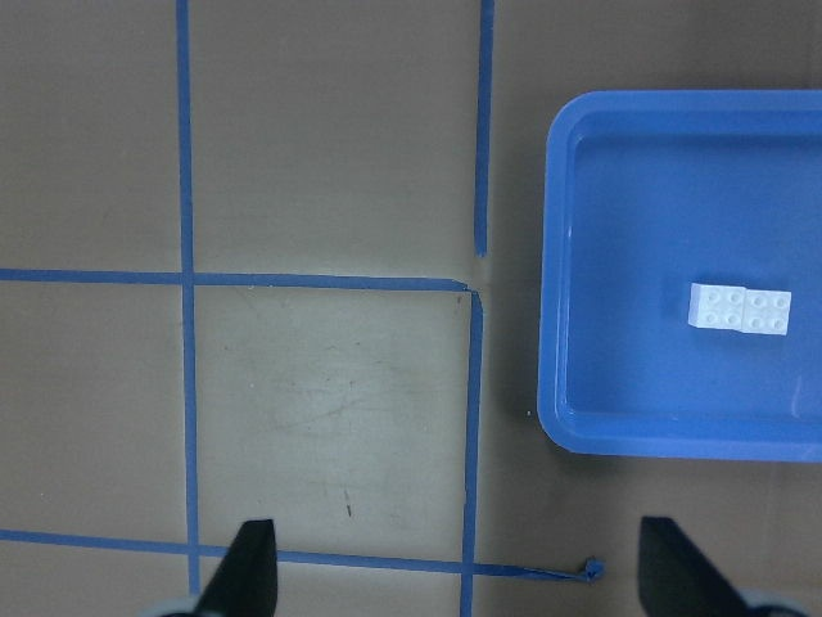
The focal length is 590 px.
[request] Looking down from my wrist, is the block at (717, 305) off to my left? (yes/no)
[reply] No.
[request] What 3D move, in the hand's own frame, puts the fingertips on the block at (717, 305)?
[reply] 21.3 cm right, 3.1 cm up, 28.6 cm forward.
